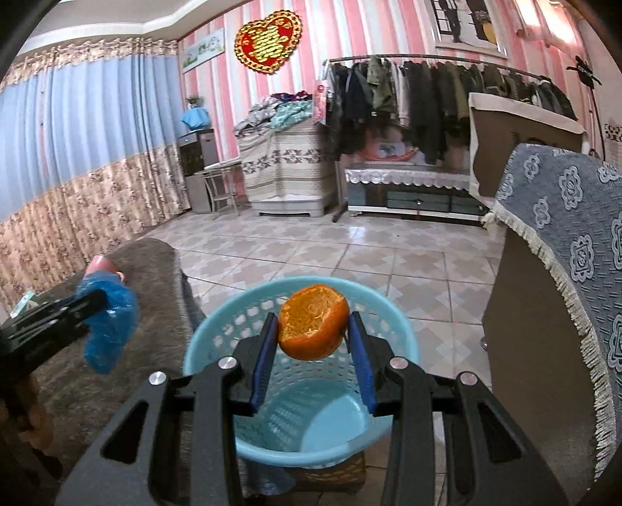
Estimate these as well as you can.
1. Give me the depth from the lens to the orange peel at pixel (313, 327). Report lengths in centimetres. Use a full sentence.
Seen from the camera, the orange peel at pixel (313, 327) lies at a depth of 10.9 cm.
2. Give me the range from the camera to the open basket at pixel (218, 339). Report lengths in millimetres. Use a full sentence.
Along the camera's viewing axis, the open basket at pixel (218, 339) is 269 mm out.
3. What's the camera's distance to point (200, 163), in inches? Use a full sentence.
The depth of point (200, 163) is 95.3 in.
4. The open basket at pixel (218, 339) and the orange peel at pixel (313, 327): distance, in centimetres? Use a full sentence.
The distance of the open basket at pixel (218, 339) from the orange peel at pixel (313, 327) is about 20.9 cm.
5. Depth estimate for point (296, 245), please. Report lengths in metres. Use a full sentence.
Seen from the camera, point (296, 245) lies at a depth of 1.582 m.
